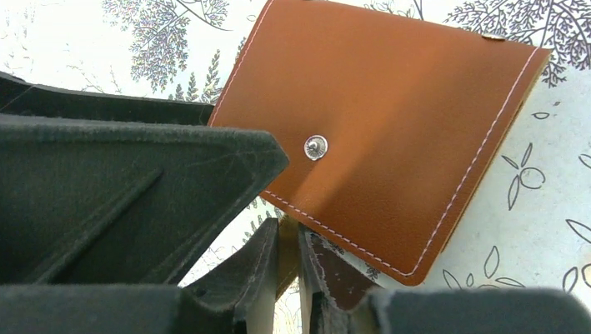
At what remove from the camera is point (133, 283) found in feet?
0.30

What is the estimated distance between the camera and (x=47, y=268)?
0.08m

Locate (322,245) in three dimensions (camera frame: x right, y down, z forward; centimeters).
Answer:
(0.8, 2.4, 11.0)

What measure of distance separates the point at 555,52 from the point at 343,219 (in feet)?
0.27

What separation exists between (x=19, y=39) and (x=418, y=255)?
0.40m

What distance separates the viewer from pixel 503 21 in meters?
0.12

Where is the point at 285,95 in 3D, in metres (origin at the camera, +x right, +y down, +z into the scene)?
(-0.004, -0.027, 0.137)

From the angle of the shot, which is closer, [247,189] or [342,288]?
[342,288]

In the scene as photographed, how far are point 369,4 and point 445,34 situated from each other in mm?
42

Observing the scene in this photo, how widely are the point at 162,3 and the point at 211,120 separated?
0.362ft

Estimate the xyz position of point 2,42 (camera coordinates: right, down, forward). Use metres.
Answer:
(-0.291, -0.124, 0.355)

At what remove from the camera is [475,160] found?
0.342 feet

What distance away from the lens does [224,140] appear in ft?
0.31

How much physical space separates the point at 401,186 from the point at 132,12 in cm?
21.4

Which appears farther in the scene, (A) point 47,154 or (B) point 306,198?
(B) point 306,198

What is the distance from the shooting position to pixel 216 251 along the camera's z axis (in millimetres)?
181

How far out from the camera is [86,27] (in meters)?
0.27

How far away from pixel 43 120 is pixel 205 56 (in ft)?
0.42

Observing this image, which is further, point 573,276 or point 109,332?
point 573,276

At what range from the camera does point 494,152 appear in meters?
0.10

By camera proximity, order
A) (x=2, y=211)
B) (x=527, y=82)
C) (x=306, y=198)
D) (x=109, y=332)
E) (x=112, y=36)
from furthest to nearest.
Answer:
(x=112, y=36) > (x=306, y=198) > (x=527, y=82) > (x=2, y=211) > (x=109, y=332)

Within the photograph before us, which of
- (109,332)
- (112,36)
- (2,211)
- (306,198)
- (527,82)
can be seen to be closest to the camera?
(109,332)

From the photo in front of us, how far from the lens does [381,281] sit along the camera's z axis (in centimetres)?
13.3
